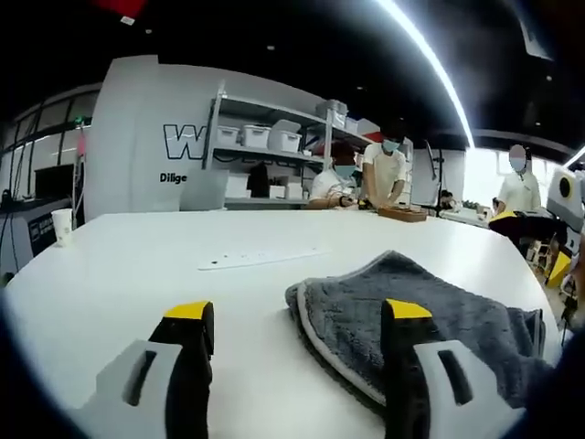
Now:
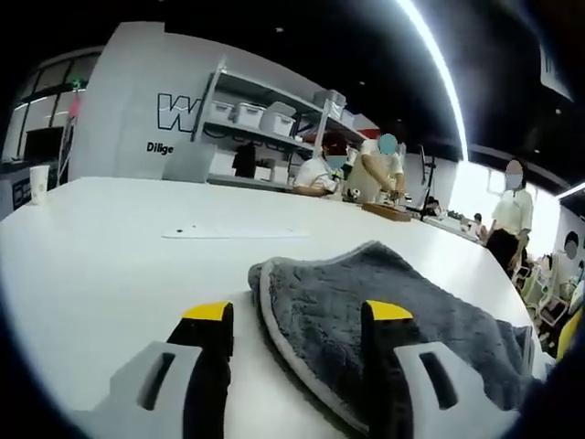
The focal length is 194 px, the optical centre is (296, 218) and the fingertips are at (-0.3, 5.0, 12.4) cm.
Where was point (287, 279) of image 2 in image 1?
[318, 295]
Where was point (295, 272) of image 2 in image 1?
[323, 288]
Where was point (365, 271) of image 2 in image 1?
[382, 279]
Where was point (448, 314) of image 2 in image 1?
[458, 308]
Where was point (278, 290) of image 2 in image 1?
[312, 305]
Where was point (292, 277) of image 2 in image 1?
[322, 293]
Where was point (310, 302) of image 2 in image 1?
[338, 311]
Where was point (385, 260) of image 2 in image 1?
[400, 266]
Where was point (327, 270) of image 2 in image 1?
[350, 283]
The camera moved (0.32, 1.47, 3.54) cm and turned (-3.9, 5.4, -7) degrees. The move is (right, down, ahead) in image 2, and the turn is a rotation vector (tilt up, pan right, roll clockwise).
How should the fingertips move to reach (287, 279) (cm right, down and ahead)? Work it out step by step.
Match in image 1: (318, 295)
Lens distortion: small
Corrected for the turn = (318, 295) rotated by (3.9, -5.4, 7) degrees = (291, 281)
Shift in x = 291 − 287 = 4 px, too small to triangulate
Depth ≈ 17.1 cm
Right of the camera = (x − centre x) × depth / focal length = (287 − 296) × 17.1 / 194 = -0.8 cm
Down from the camera = (y − centre y) × depth / focal length = (279 − 218) × 17.1 / 194 = 5.4 cm
Offset = (right, down, depth) − fingertips = (-0.8, 5.4, 17.1) − (-0.3, 5.0, 12.4) = (-0.5, 0.4, 4.7) cm
Would closing now pinch that exact spot? no
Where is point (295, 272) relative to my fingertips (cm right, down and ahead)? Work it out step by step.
Match in image 1: (323, 288)
Lens distortion: small
Corrected for the turn = (323, 288) rotated by (3.9, -5.4, 7) degrees = (297, 275)
Shift in y = 275 − 272 = 3 px, too small to triangulate
Depth ≈ 18.5 cm
Right of the camera = (x − centre x) × depth / focal length = (295 − 296) × 18.5 / 194 = -0.1 cm
Down from the camera = (y − centre y) × depth / focal length = (272 − 218) × 18.5 / 194 = 5.1 cm
Offset = (right, down, depth) − fingertips = (-0.1, 5.1, 18.5) − (-0.3, 5.0, 12.4) = (0.2, 0.1, 6.1) cm
Would closing now pinch that exact spot? no
